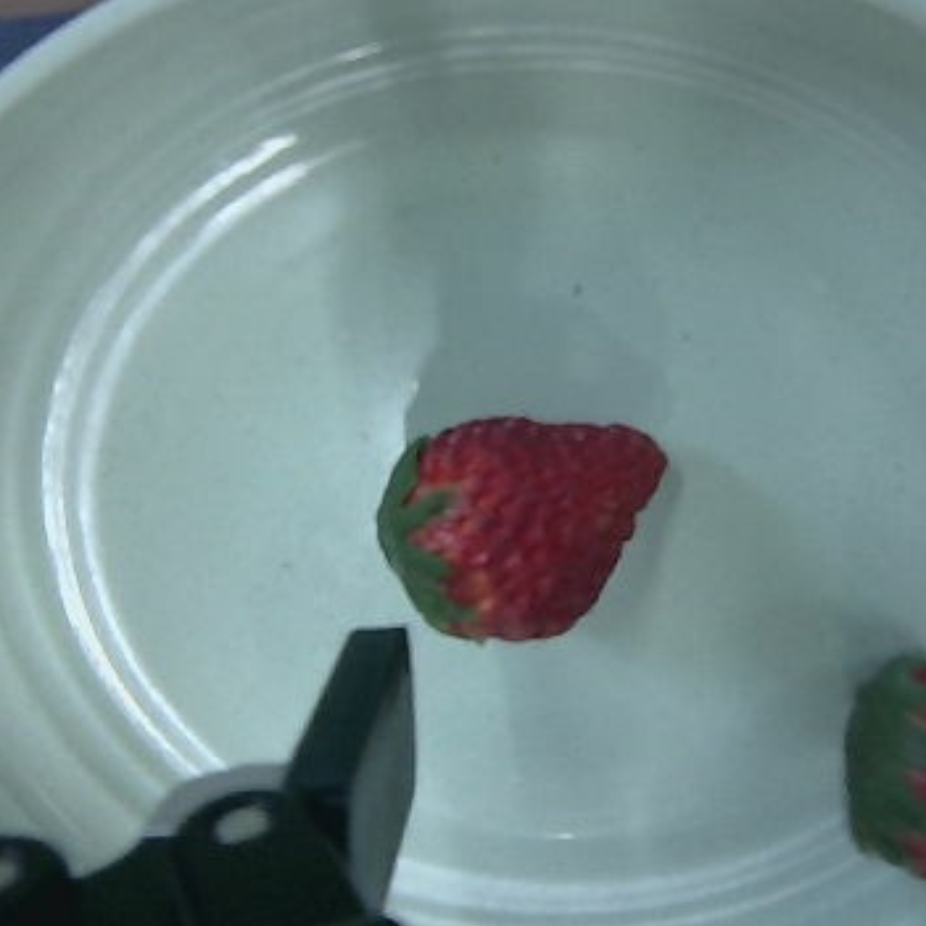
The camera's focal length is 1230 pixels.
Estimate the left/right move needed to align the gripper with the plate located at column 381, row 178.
left 0.039 meters
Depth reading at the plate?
0.150 meters
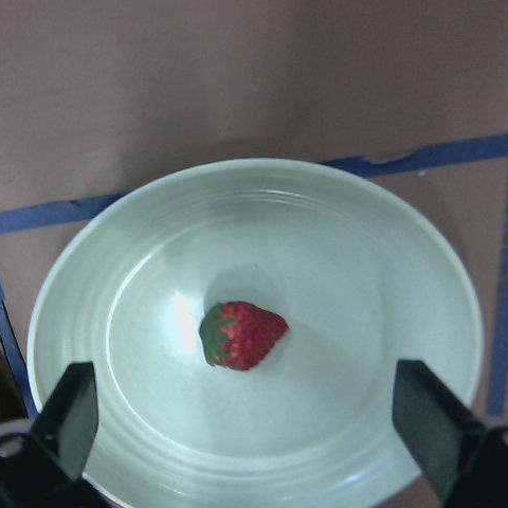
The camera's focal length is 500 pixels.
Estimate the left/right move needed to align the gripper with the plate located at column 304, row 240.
right 0.027 meters
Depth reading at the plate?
0.205 meters
